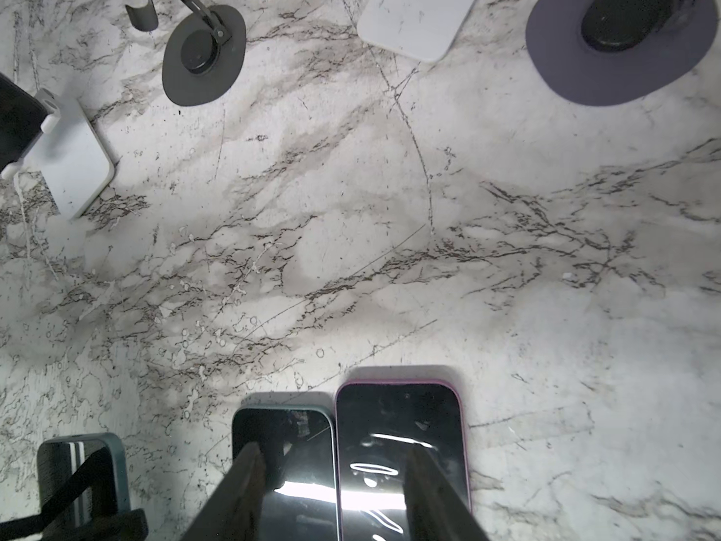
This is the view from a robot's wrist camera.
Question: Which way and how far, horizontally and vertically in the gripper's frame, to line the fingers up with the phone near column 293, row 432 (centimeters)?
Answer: The alignment correction needed for the phone near column 293, row 432 in the tool frame is 2.1 centimeters to the left and 8.3 centimeters down.

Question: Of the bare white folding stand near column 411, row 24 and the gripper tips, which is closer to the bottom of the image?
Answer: The gripper tips are nearer the bottom of the image than the bare white folding stand near column 411, row 24.

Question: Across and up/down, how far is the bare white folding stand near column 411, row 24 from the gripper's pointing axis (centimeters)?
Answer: Move the gripper 5.5 centimeters to the right and 12.8 centimeters up.

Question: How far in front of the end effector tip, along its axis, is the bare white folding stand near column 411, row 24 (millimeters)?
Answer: 196 millimeters forward.

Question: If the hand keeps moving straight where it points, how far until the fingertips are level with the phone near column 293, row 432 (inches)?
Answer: Something like 3.1 inches.

